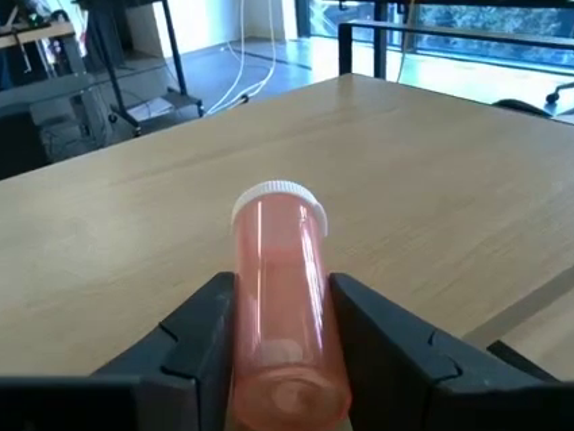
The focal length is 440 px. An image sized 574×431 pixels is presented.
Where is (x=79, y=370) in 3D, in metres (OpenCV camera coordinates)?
(-0.049, 0.037, 0.098)

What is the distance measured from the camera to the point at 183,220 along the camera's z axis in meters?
0.154

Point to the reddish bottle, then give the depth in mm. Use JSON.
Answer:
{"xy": [276, 246], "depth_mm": 112}

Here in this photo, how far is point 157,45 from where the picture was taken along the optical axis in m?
3.649

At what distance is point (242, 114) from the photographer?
0.817ft

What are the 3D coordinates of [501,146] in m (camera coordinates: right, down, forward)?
(0.083, -0.027, 0.181)

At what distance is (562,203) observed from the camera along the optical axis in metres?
0.143

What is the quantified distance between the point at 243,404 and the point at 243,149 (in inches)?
5.32

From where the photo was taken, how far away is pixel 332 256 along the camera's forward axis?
0.129 m

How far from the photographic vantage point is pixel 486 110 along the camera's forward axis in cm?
21.6

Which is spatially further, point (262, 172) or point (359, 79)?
point (359, 79)

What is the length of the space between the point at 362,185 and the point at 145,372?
0.394 ft

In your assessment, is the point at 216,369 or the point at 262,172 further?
the point at 262,172

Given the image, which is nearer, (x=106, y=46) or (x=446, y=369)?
(x=446, y=369)

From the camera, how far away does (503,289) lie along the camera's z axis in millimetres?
112

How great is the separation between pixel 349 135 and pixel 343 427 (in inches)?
5.47

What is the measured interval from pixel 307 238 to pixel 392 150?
88 millimetres

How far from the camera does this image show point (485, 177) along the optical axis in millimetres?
161
